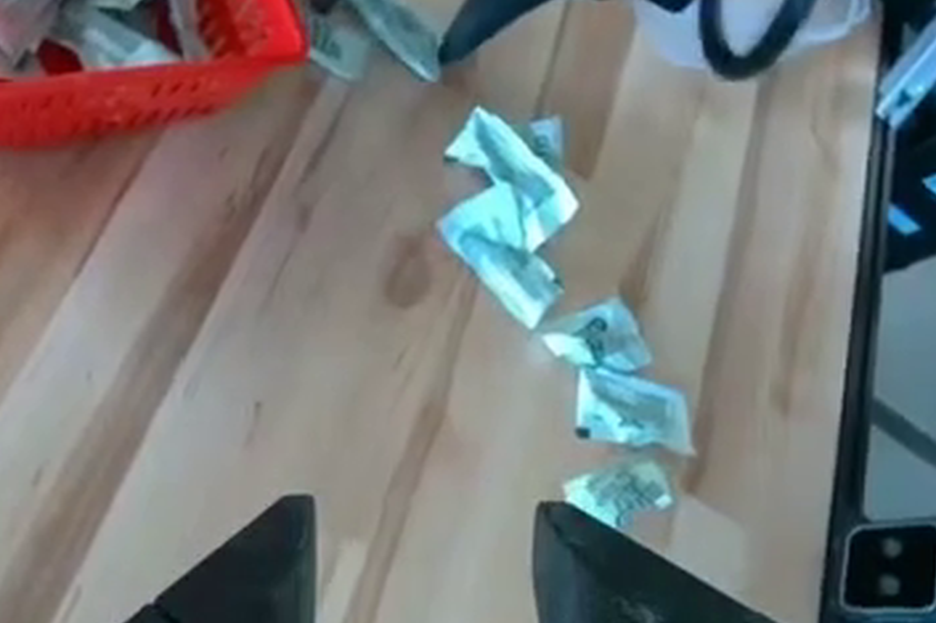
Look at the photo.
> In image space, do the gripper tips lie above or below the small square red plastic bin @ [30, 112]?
below
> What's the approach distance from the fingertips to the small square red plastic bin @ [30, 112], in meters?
about 0.174 m
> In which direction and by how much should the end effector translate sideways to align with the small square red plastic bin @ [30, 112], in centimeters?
left: 11.0 cm
